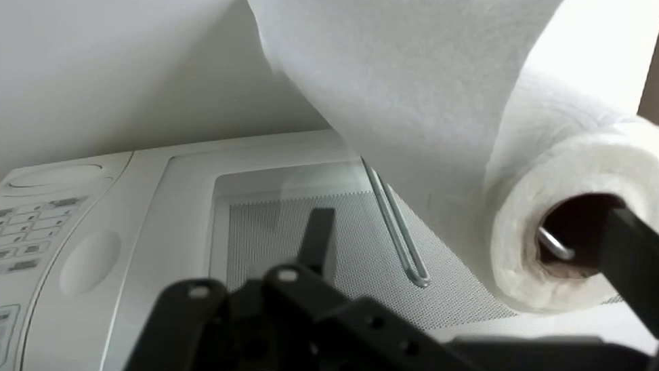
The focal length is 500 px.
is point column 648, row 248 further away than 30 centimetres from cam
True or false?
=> false
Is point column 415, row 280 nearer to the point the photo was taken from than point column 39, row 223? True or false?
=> true
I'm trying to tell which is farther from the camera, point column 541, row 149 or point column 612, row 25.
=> Between point column 541, row 149 and point column 612, row 25, the one lying at greater depth is point column 612, row 25.
